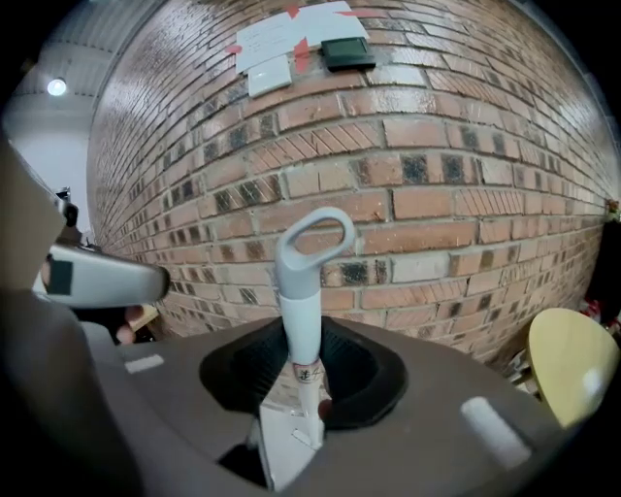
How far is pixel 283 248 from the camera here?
78 mm

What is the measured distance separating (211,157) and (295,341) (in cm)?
38.2

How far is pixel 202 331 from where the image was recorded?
481mm

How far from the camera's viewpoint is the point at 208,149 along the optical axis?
0.850 ft

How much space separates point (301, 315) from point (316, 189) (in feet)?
0.693

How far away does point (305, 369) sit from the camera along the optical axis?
8.8 centimetres

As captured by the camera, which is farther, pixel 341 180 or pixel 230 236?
pixel 230 236

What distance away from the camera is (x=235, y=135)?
239mm

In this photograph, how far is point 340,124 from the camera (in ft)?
0.658

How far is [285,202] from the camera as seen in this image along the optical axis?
0.849 feet

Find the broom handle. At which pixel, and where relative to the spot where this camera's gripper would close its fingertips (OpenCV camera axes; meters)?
(302, 311), offset (0.002, -0.016, -0.026)

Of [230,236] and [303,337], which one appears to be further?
[230,236]

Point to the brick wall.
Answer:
(456,145)

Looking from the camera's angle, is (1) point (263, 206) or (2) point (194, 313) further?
(2) point (194, 313)

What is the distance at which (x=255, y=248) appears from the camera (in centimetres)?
30.1

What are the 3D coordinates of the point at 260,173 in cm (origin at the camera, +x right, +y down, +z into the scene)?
(-9.5, -13.8, 25.2)

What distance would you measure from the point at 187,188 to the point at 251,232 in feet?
0.753

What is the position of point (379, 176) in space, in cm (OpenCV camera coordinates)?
(11.2, -11.4, 21.2)

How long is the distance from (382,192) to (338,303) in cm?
23.1
